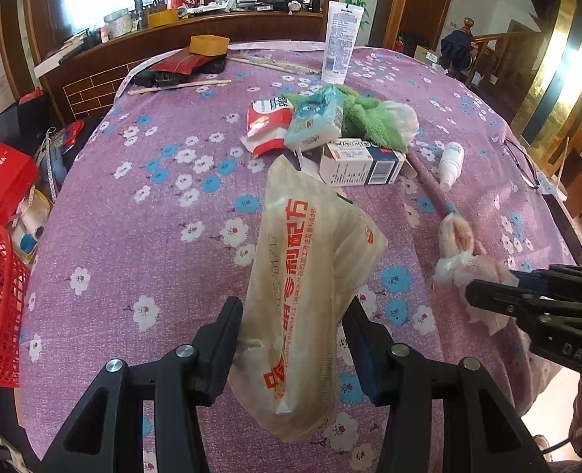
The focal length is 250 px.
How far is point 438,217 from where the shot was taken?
0.737ft

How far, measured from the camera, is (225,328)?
0.277ft

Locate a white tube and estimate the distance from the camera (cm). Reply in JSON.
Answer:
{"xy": [341, 41], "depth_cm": 31.8}

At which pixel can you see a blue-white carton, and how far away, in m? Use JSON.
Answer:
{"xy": [364, 166], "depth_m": 0.217}

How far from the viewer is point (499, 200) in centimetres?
25.5

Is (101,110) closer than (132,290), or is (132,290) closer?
(132,290)

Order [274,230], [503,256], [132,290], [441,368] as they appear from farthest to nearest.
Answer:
[503,256]
[132,290]
[274,230]
[441,368]

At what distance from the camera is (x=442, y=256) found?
171 mm

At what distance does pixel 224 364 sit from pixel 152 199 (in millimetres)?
192

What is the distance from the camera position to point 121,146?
0.254 m

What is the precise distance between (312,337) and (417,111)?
0.444 meters

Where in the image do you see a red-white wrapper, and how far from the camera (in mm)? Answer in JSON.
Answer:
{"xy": [266, 122], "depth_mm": 251}

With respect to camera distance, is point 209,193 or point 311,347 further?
point 209,193

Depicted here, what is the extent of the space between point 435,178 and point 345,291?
0.241 meters

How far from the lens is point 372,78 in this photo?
0.435 m

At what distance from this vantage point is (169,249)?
0.185 meters

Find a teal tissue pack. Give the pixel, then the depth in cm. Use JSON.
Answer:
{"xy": [315, 122], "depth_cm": 20.3}

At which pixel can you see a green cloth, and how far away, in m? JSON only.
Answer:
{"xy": [368, 118], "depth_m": 0.217}

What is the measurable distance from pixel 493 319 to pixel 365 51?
73.3 centimetres

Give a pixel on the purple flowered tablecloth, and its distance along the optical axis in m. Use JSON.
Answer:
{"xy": [165, 219], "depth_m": 0.199}

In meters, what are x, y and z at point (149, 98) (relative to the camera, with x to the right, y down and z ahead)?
(-0.240, -0.234, 0.325)

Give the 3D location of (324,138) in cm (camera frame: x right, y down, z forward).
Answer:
(2.9, -8.6, 20.8)

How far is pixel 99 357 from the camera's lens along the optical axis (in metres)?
0.127
